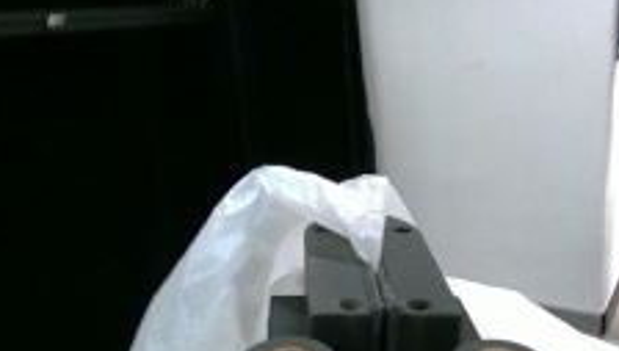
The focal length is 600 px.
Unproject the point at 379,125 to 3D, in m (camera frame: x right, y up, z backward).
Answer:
(0.235, 0.163, -2.036)

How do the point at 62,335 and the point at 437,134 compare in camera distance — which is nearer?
the point at 62,335

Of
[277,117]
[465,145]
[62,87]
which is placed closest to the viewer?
[62,87]

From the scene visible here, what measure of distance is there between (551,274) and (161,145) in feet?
4.020

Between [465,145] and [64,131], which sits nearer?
[64,131]

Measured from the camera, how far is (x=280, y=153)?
1669 mm

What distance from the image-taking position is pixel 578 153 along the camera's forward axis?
5.641 feet

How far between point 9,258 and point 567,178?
1.475 meters

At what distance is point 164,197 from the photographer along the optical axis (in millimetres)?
1553

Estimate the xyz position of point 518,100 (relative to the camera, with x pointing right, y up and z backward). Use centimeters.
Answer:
(60.6, 21.4, -177.3)

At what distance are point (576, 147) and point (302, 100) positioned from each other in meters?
0.791

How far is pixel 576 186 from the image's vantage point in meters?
1.743

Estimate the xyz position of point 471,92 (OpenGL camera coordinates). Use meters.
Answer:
(0.487, 0.247, -1.843)

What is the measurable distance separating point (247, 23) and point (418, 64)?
1.951ft

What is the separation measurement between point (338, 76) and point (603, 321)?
109.9 cm

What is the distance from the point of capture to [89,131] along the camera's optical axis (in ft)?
4.464

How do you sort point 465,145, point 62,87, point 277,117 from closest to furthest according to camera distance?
point 62,87
point 277,117
point 465,145

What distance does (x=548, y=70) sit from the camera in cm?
171.3

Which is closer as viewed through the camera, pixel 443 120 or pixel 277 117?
pixel 277 117

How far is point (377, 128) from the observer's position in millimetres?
2040

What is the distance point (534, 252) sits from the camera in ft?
6.070

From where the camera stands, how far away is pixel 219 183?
1.672 metres

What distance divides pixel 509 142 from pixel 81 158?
120.4cm
